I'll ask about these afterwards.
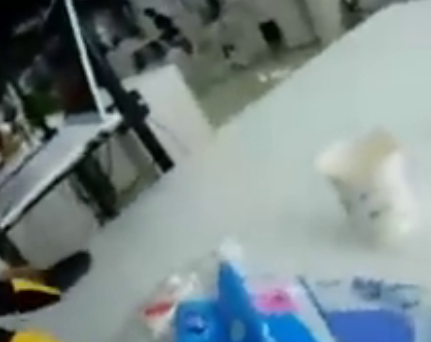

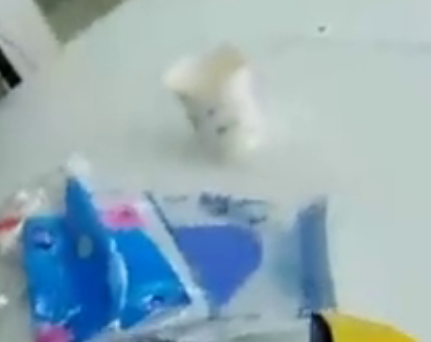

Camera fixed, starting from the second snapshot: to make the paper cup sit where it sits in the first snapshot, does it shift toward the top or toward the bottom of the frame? toward the bottom
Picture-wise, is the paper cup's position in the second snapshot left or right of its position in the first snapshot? left
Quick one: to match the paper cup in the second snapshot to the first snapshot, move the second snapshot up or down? down
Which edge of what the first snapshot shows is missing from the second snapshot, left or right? left
